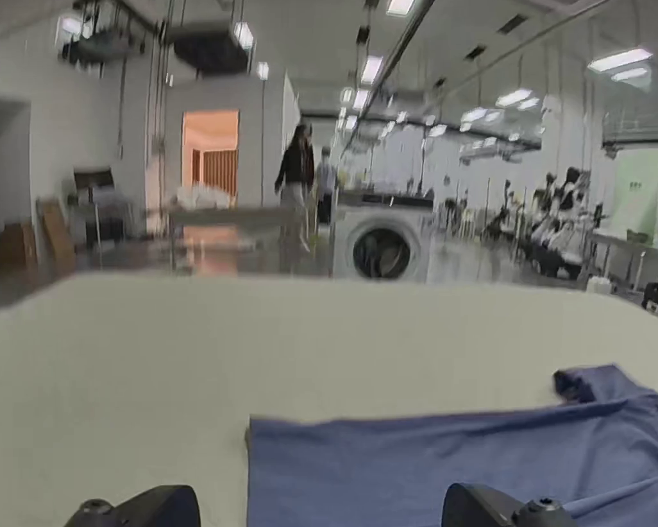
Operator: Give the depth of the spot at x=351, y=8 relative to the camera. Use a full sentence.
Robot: The estimated depth of the spot at x=351, y=8 from the camera is 23.8 feet.
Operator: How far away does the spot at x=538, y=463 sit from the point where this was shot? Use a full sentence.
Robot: Relative to the camera, the spot at x=538, y=463 sits at a depth of 1.0 feet.
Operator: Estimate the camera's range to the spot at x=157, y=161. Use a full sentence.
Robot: In this image, the depth of the spot at x=157, y=161 is roughly 20.9 feet.
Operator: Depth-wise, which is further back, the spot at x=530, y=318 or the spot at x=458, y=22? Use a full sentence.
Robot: For the spot at x=530, y=318 versus the spot at x=458, y=22, the deeper object is the spot at x=458, y=22.
